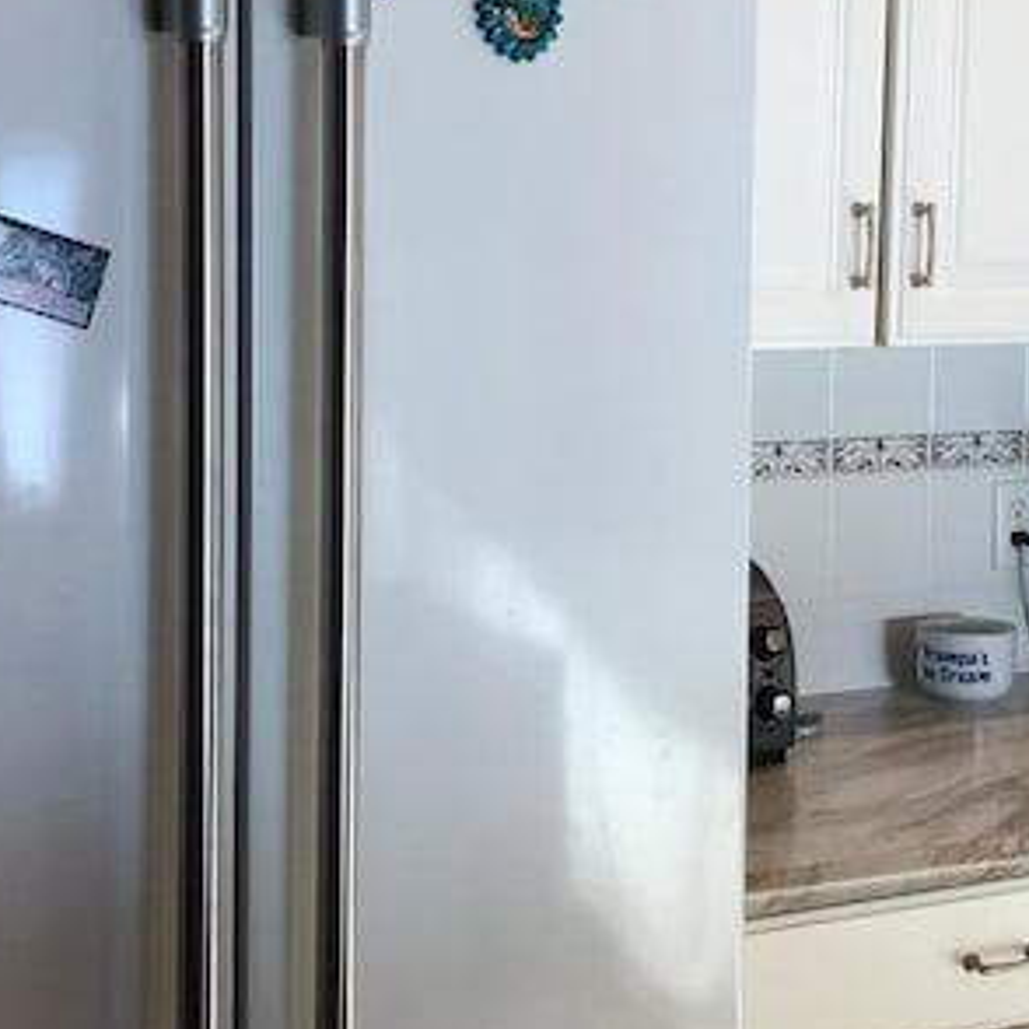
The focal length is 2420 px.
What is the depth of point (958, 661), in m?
2.92
